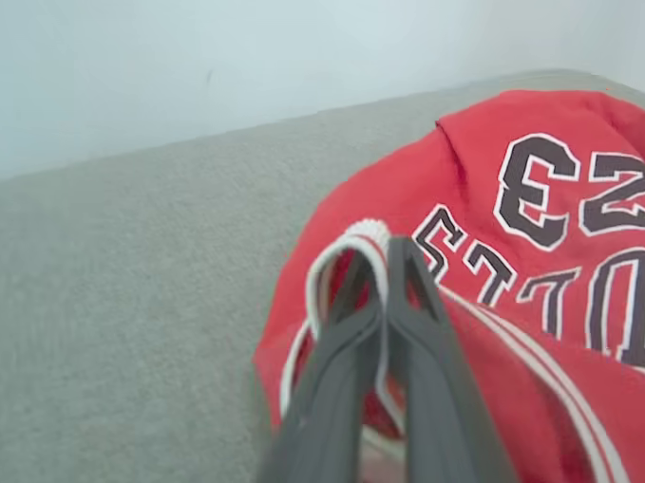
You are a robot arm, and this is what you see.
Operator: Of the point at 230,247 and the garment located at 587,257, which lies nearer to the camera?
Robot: garment located at 587,257
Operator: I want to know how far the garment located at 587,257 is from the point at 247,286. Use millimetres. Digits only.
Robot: 166
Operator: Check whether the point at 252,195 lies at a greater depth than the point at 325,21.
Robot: no
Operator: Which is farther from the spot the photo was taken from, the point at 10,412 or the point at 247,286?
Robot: point at 247,286
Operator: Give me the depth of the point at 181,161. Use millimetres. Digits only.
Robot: 345
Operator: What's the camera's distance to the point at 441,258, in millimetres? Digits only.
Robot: 210
